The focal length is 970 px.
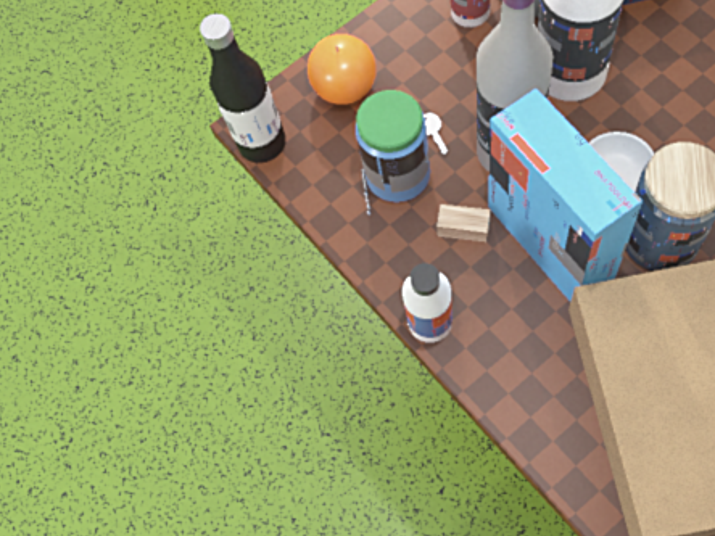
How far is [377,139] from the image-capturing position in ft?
3.350

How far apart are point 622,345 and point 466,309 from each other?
0.600 feet

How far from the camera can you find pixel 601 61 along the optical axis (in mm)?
1101

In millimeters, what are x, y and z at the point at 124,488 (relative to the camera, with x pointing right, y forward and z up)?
(-413, 1739, -391)

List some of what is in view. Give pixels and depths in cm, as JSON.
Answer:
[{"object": "bottle", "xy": [242, 94], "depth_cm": 104.3}]

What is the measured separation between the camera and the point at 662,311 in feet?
3.206

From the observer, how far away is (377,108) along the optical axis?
1035mm

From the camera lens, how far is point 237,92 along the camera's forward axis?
3.412 feet

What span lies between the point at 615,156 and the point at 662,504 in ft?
1.350

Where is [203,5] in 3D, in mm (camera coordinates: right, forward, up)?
(-334, 2124, 571)

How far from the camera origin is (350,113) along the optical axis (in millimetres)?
1188

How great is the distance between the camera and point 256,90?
3.446 feet

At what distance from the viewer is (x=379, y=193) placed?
112.6 cm
